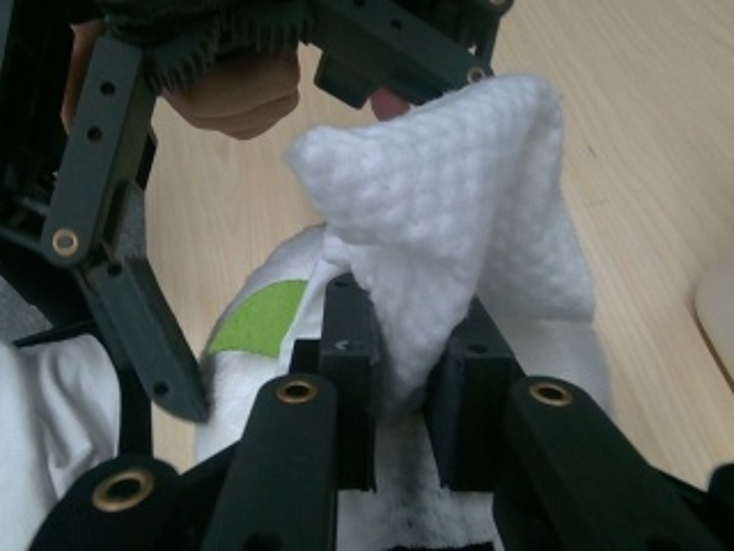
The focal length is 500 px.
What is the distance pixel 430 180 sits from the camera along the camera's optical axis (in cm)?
7.7

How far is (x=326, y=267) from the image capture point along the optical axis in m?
0.102

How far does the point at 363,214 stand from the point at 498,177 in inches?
0.93

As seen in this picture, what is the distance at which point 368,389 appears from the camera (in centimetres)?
7.4

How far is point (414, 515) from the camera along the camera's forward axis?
0.084 meters

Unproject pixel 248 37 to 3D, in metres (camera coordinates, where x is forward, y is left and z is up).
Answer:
(0.132, 0.032, 0.064)

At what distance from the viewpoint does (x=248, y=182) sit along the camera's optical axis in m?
0.393

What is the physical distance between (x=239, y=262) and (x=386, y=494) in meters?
0.293

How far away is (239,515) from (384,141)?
54 mm

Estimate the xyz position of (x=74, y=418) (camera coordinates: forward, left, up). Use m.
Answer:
(0.366, 0.222, -0.109)

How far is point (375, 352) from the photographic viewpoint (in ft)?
0.251

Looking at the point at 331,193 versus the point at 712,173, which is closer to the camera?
the point at 331,193

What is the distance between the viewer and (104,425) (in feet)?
1.239

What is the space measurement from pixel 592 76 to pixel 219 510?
0.461 m

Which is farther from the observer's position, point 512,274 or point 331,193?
point 512,274

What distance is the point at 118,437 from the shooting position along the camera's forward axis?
0.372 m

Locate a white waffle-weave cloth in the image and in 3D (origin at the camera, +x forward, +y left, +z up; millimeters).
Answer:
[455, 219], at (80, -14, 9)

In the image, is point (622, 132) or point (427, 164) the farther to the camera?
point (622, 132)
